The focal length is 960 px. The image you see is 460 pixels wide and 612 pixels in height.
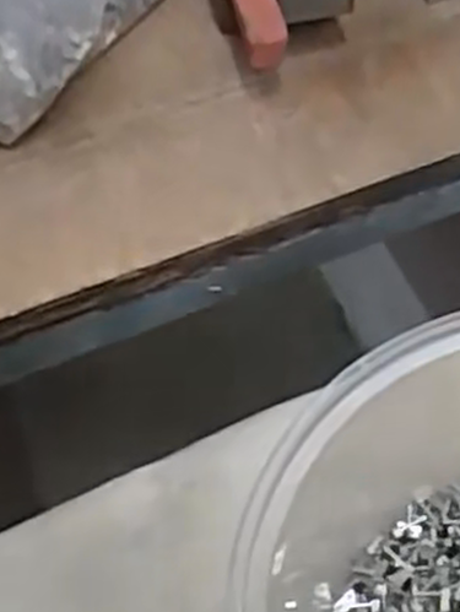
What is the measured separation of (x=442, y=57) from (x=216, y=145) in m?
0.080

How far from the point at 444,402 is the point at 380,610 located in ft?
0.179

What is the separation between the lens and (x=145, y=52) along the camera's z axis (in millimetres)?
324

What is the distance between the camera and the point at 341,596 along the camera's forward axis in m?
0.235

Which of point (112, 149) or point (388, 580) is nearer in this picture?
point (388, 580)

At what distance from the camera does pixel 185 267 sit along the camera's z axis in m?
0.284

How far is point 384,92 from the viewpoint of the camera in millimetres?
307

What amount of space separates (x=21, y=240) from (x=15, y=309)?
0.87 inches

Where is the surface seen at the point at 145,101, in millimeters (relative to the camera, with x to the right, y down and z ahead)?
(-26, -64, 312)

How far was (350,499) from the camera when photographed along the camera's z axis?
0.244 metres

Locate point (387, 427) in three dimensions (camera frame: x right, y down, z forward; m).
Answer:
(0.040, 0.031, 0.242)

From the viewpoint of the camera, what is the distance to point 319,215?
0.292m

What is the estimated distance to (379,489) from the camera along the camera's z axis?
245mm

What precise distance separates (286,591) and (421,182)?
132 mm

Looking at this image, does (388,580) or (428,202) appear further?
(428,202)

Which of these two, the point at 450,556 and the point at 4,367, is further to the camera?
the point at 4,367

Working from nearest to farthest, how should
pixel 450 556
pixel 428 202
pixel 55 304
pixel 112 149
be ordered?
pixel 450 556 → pixel 55 304 → pixel 112 149 → pixel 428 202

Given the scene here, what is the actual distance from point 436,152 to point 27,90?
0.396 ft

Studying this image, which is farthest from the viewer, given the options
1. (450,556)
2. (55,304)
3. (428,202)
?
(428,202)

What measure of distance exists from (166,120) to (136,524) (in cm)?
12.5

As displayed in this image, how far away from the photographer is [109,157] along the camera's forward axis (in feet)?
0.992

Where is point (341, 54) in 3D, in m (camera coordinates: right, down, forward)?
(0.037, -0.082, 0.317)

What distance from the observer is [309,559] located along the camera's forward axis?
0.241 meters
